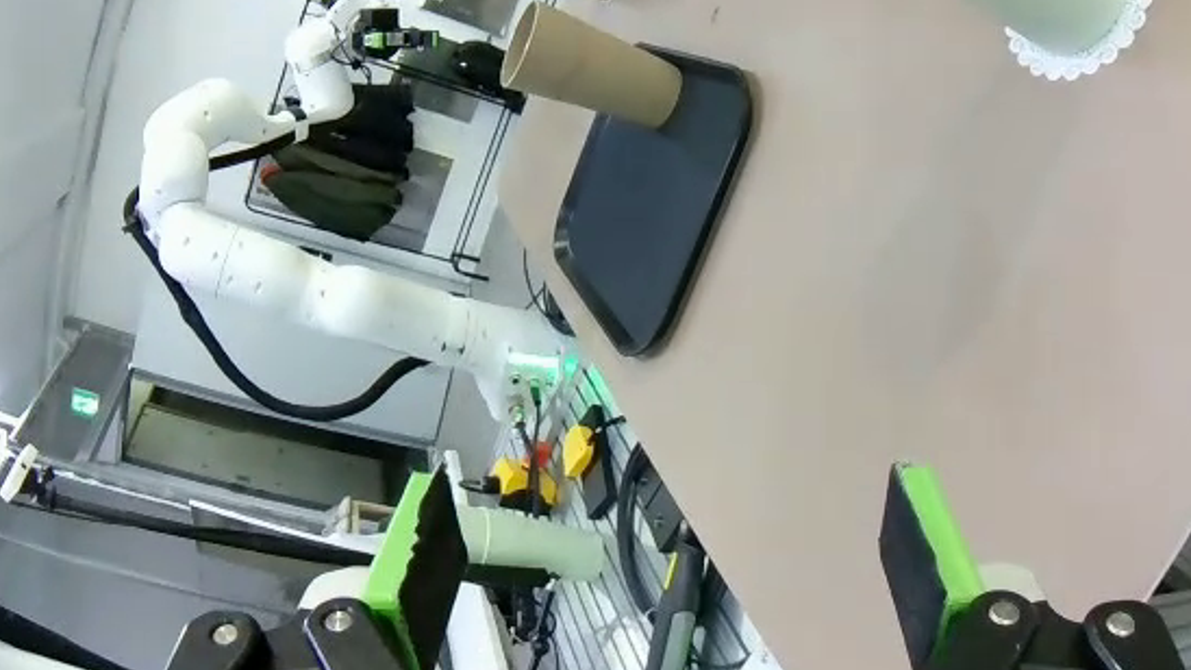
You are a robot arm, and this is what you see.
Query: I'm about to grab the brown cup at pixel (563,57). How wide is it?
[1] 142 mm
[2] 604 mm
[3] 292 mm
[4] 69 mm
Result: 4
Query: What is the Euclidean distance between the lacy white coaster at pixel (1055,66) and the brown cup at pixel (563,57)?
[1] 91 mm
[2] 154 mm
[3] 437 mm
[4] 259 mm
Result: 3
Query: Which sits in front relative to the camera, the lacy white coaster at pixel (1055,66) or the brown cup at pixel (563,57)?
[1] the lacy white coaster
[2] the brown cup
Result: 1
Query: how long the brown cup at pixel (563,57) in real life
[1] 376 mm
[2] 171 mm
Result: 2
